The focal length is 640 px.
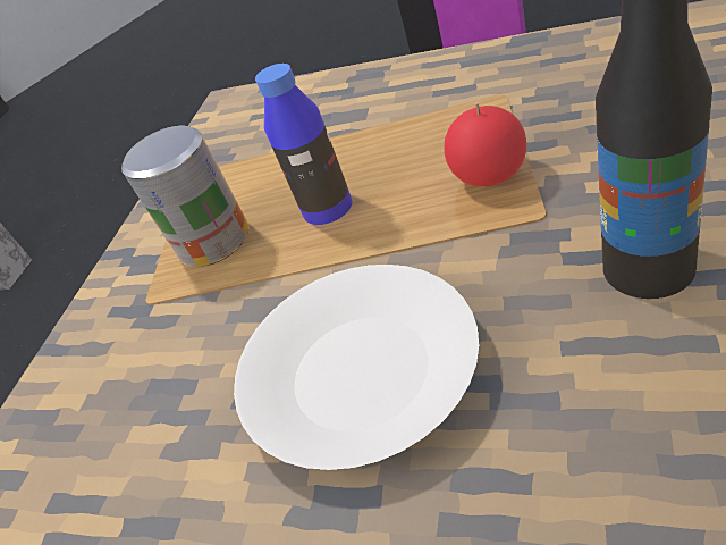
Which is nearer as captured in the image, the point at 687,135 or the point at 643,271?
the point at 687,135

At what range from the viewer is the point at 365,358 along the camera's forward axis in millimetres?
459

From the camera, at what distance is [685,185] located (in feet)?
1.211

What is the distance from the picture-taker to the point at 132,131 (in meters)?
2.668

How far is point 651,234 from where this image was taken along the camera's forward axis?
39.3cm

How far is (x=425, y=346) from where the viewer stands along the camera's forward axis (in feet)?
1.480

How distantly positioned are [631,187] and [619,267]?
0.070 metres

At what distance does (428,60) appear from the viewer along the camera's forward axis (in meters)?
0.770

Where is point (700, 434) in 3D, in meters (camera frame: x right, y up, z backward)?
(0.188, -0.090, -0.357)

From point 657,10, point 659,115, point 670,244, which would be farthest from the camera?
point 670,244

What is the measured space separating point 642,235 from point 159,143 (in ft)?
1.286

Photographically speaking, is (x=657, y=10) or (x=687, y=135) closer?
(x=657, y=10)

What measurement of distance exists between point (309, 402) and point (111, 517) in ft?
0.493

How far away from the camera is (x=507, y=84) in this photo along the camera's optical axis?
679 millimetres

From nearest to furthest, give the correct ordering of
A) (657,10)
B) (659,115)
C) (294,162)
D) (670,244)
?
(657,10) → (659,115) → (670,244) → (294,162)

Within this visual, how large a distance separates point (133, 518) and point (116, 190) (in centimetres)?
210.3

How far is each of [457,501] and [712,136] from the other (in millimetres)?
374

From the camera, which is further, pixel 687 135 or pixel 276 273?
pixel 276 273

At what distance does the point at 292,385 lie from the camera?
0.460m

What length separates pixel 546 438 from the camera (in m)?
0.381

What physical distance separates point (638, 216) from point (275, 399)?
10.43 inches

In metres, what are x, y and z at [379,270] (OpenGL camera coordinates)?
(0.013, 0.001, -0.495)

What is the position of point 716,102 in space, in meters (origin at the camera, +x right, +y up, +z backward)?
(0.308, 0.148, -0.560)
